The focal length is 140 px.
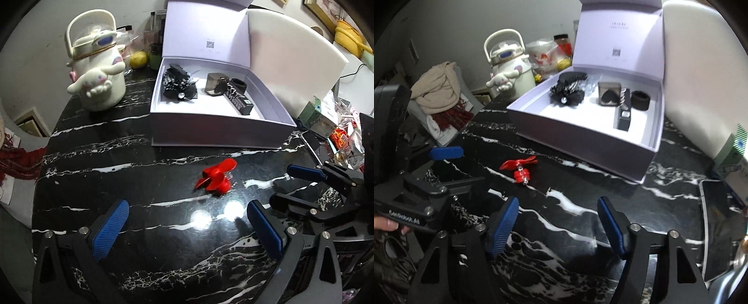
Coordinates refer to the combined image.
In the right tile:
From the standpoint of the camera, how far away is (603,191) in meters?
0.161

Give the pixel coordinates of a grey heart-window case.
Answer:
[609, 95]

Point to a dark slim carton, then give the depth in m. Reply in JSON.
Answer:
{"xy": [624, 119], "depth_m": 0.193}

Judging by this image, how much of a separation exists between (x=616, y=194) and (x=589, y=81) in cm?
27.1

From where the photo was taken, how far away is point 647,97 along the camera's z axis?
0.730 ft

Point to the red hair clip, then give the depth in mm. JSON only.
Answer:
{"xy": [520, 169], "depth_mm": 175}

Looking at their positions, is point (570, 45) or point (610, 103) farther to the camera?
point (570, 45)

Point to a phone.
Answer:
[720,224]

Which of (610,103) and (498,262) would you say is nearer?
(498,262)

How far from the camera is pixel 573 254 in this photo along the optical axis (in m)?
0.122

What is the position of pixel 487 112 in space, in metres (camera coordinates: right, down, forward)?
(-0.197, -0.131, 0.352)

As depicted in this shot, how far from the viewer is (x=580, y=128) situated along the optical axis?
0.155 metres

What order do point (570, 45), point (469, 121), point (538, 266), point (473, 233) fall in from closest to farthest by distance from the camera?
1. point (473, 233)
2. point (538, 266)
3. point (469, 121)
4. point (570, 45)

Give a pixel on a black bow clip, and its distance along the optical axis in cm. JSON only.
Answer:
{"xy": [569, 89], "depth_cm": 25.3}

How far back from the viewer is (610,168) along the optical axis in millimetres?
173

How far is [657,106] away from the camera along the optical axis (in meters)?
0.217

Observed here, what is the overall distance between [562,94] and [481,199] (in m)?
0.236

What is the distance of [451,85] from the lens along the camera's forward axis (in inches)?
24.71

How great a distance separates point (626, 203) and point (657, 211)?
1.62 inches

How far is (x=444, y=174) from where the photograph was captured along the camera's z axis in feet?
0.759

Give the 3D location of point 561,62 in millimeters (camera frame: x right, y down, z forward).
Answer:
(11, -313, 388)

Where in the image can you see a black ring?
(640, 99)

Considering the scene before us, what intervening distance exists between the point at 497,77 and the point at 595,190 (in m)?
0.300
